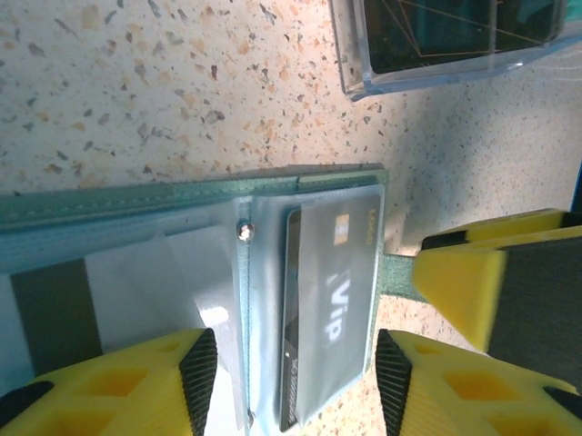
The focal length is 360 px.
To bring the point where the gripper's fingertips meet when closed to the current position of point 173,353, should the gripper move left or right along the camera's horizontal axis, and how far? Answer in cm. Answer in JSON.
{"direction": "left", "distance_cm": 2.6}

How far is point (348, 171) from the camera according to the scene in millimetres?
144

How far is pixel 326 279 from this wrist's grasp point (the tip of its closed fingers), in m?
0.040

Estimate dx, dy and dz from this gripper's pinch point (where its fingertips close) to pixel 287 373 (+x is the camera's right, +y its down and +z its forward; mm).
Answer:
(-2, 21, 33)

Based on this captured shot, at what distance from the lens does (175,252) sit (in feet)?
0.282

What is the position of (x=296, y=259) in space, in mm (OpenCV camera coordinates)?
(2, 14, 117)

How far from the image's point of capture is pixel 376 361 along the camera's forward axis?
0.094 meters

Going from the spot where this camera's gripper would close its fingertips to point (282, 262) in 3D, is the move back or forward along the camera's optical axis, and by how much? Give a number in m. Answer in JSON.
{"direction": "forward", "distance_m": 0.023}

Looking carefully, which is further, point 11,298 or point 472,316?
point 472,316

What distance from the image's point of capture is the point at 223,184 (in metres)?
0.104

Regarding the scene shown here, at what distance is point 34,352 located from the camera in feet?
0.242

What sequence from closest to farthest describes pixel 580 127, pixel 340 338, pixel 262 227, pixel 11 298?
pixel 11 298, pixel 262 227, pixel 340 338, pixel 580 127

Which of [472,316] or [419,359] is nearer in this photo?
[419,359]

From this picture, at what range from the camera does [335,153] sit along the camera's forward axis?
13.7cm

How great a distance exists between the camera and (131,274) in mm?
81

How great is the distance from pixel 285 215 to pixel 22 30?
7.7 centimetres

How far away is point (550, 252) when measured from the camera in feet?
0.354

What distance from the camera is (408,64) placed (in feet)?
0.399

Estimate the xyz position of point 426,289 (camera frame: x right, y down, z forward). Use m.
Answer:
(0.054, 0.029, 0.141)

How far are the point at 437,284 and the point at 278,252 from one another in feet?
0.215

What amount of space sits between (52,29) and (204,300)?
2.73 inches

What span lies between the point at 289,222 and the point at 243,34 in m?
0.057

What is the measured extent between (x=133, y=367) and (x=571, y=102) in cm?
47.1

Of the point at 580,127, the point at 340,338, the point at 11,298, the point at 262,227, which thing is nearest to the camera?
the point at 11,298

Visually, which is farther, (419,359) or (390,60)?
(390,60)

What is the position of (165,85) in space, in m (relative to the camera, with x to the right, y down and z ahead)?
(-0.032, -0.033, 0.089)
